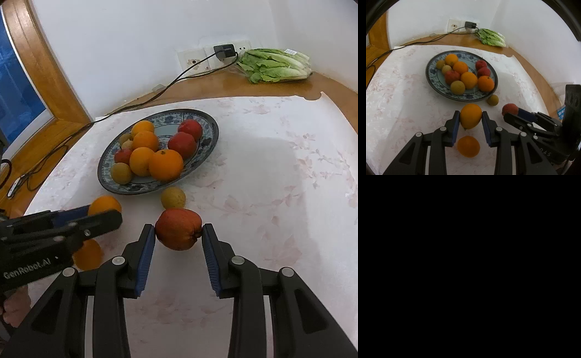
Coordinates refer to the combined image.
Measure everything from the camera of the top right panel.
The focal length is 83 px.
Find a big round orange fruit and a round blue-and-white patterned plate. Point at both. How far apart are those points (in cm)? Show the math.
Big round orange fruit: at (470, 116), depth: about 10.5 cm
Round blue-and-white patterned plate: at (430, 79), depth: about 15.0 cm
Offset in the image plane: about 9.7 cm
Depth offset = 15.0 - 10.5 = 4.5 cm
Total distance = sqrt(offset in the image plane^2 + depth offset^2) = sqrt(9.7^2 + 4.5^2) = 10.7 cm
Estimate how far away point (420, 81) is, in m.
0.159
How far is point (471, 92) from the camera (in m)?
0.171
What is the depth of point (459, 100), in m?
0.138
